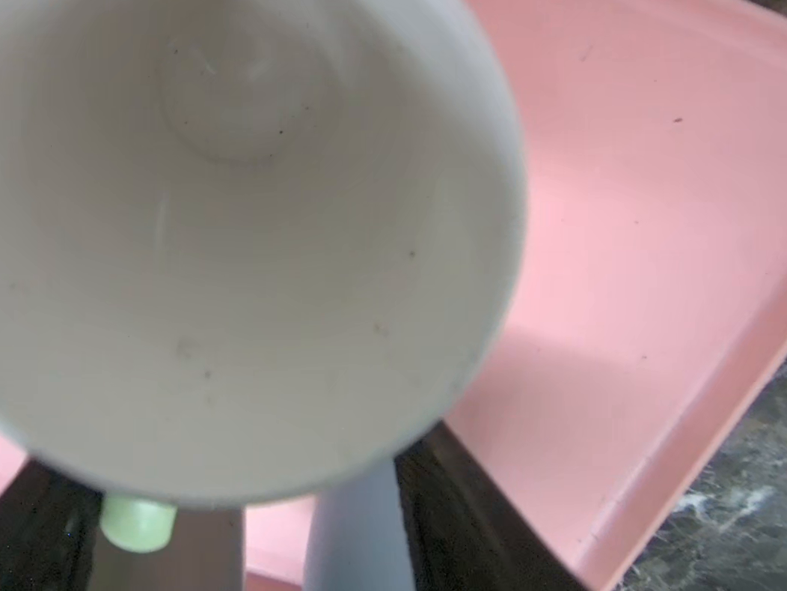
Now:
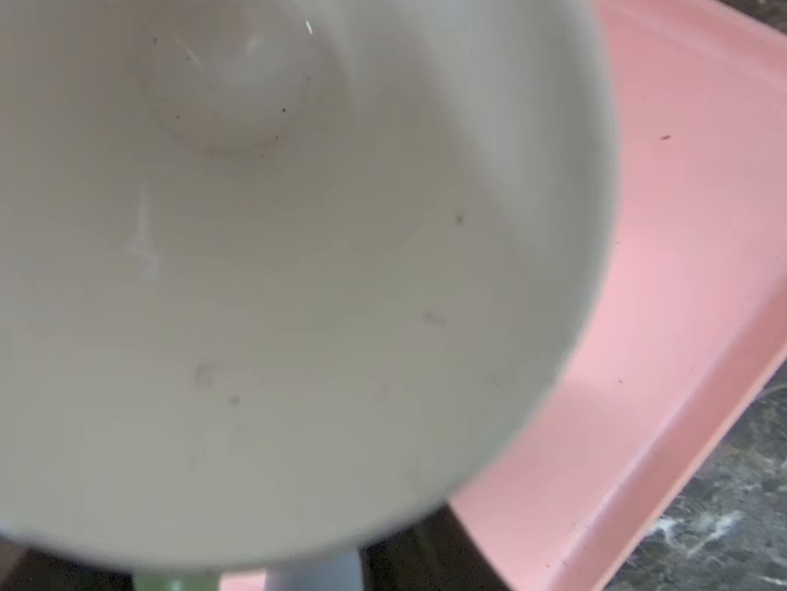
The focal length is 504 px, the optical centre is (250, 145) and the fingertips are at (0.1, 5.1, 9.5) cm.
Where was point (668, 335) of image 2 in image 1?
[688, 312]
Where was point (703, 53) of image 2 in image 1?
[711, 39]
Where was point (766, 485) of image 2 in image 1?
out of view
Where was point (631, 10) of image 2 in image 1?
[640, 1]
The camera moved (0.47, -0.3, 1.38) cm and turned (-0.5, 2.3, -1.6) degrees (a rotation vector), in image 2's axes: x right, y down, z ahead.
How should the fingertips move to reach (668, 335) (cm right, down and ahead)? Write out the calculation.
In image 1: (688, 312)
Lens distortion: small
Corrected for the turn = (688, 312) rotated by (0.5, -2.3, 1.6) degrees = (648, 313)
Parallax in y = 313 - 335 = -22 px
Pixels from centre = 313 - 145 = 168 px
Depth = (focal length × move down - pixels from centre × move ahead) / parallax = (504 × (-0.3) - 168 × 1.38) / (-22) = (-151.2 - 231.84) / (-22) = -383.04 / (-22) = 17.4 cm
Right of the camera ≈ 14.5 cm
Down from the camera ≈ 6.1 cm
Offset = (right, down, depth) - fingertips = (14.5, 6.1, 17.4) - (0.1, 5.1, 9.5) = (14.4, 1.0, 7.9) cm
Is that point where the fingertips would close? no
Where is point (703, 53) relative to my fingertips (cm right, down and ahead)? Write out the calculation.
In image 1: (711, 39)
Lens distortion: small
Corrected for the turn = (711, 39) rotated by (0.5, -2.3, 1.6) degrees = (679, 50)
Parallax in x = 679 - 703 = -24 px
Pixels from centre = 679 - 250 = 429 px
Depth = (focal length × move right - pixels from centre × move ahead) / parallax = (504 × 0.47 - 429 × 1.38) / (-24) = (236.88 - 592.02) / (-24) = -355.14 / (-24) = 14.8 cm
Right of the camera ≈ 13.3 cm
Down from the camera ≈ -2.5 cm
Offset = (right, down, depth) - fingertips = (13.3, -2.5, 14.8) - (0.1, 5.1, 9.5) = (13.2, -7.6, 5.3) cm
Is that point where the fingertips would close? no
